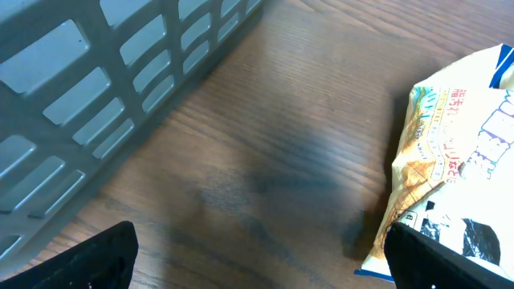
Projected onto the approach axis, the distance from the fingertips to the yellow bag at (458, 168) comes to 6.5 cm.
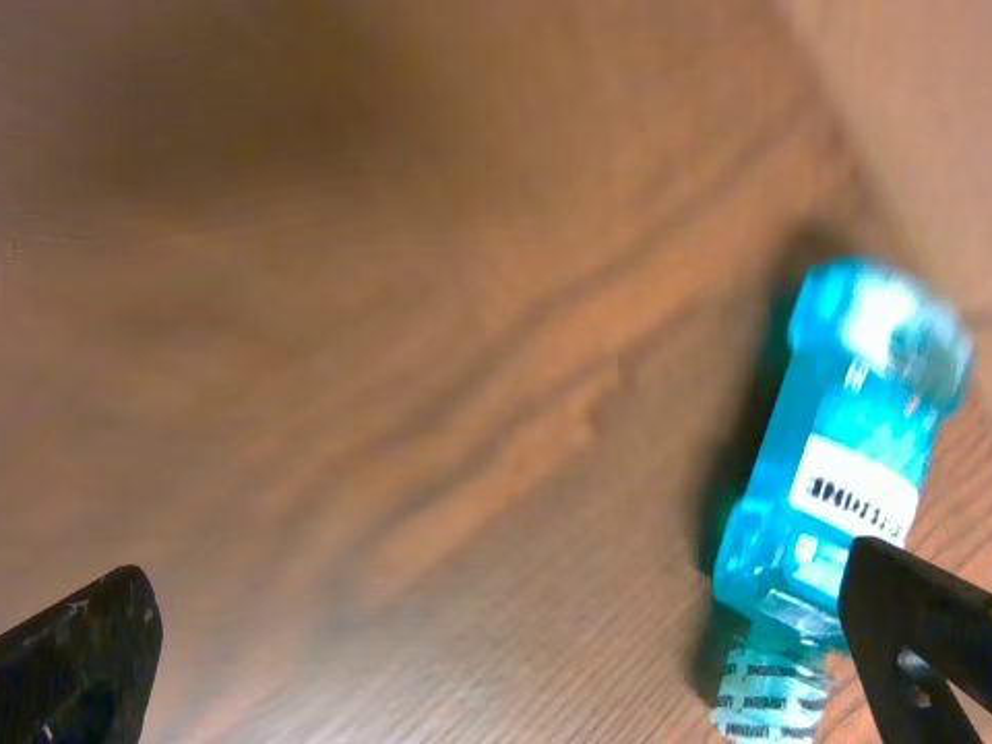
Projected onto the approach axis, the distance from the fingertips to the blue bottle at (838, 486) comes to 12.5 cm.
